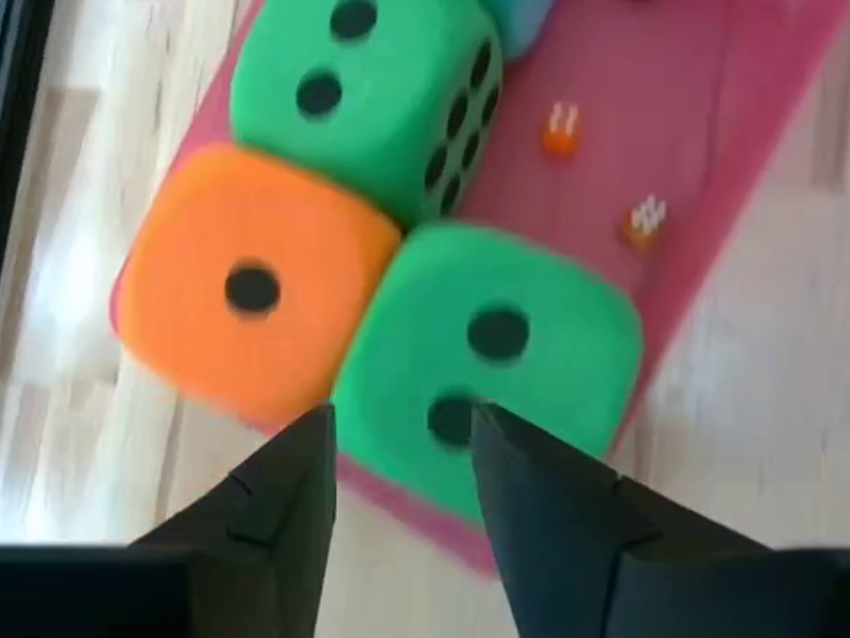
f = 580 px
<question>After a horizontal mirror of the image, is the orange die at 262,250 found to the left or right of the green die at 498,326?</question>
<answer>Right</answer>
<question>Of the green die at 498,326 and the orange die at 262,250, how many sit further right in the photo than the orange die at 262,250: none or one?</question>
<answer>One</answer>
